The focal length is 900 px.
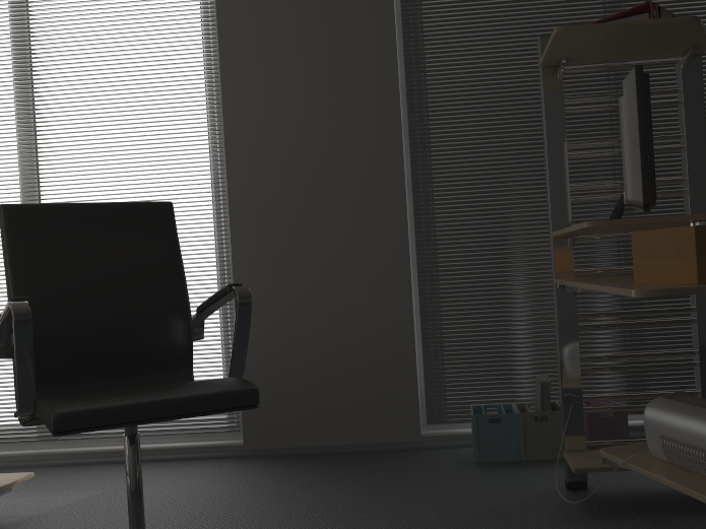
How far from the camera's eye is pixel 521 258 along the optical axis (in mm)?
4000

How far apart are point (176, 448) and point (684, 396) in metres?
2.53

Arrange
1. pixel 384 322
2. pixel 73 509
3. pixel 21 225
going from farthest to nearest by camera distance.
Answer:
pixel 384 322 > pixel 73 509 > pixel 21 225

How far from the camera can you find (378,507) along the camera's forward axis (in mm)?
3033

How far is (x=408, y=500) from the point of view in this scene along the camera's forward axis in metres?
3.10

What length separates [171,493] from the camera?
11.3 feet

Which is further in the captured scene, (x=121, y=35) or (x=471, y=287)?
(x=121, y=35)

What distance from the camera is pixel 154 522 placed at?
9.97ft

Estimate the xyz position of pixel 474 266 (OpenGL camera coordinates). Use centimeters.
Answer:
(55, -1, -403)

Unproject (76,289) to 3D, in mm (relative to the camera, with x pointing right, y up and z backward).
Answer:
(-759, -70, -2503)

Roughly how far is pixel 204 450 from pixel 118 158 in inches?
54.9

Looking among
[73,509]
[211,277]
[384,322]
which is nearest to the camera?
[73,509]

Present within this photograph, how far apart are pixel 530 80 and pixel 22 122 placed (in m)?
2.39

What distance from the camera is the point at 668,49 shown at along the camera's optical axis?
291 centimetres

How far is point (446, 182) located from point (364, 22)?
31.3 inches

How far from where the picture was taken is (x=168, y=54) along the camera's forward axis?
4.29 metres

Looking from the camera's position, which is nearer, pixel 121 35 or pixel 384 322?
pixel 384 322

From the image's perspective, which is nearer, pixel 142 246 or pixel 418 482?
pixel 142 246

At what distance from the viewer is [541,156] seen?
3989 millimetres

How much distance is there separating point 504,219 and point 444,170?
1.15 ft

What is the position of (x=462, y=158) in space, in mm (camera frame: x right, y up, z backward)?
(493, 474, -4028)

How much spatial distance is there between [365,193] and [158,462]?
4.98 feet

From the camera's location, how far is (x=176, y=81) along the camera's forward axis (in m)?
4.19
